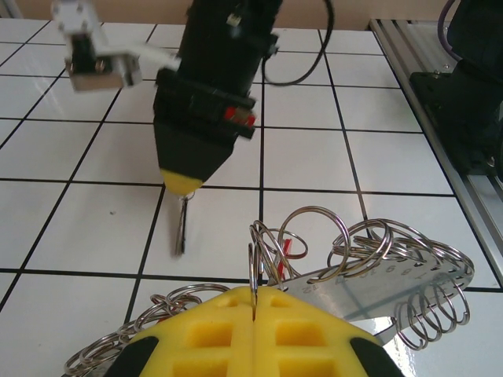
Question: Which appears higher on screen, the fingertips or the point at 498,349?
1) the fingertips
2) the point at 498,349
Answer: 1)

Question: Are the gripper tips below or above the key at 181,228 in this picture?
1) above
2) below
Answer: 2)

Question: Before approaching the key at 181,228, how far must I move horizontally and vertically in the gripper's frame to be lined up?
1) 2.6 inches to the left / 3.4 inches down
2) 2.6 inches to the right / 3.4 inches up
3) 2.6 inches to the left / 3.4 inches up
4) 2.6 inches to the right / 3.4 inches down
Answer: 1)

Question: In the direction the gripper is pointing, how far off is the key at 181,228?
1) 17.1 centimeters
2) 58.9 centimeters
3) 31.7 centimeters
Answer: 1)

